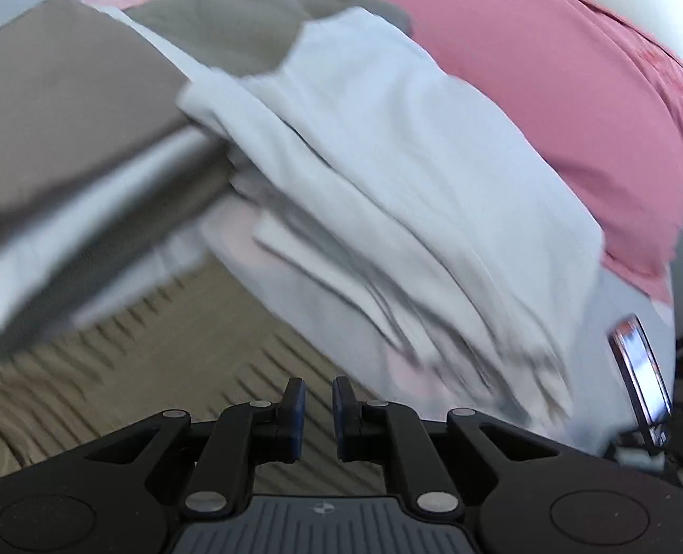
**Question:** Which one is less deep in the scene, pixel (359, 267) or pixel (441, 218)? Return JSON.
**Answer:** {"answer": "pixel (441, 218)"}

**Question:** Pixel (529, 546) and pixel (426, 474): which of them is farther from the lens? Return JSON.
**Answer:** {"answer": "pixel (426, 474)"}

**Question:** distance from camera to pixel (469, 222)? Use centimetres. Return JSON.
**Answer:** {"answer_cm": 22.1}

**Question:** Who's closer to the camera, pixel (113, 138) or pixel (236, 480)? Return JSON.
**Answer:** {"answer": "pixel (236, 480)"}

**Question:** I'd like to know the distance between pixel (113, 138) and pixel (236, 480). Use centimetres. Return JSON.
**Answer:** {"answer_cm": 20.6}

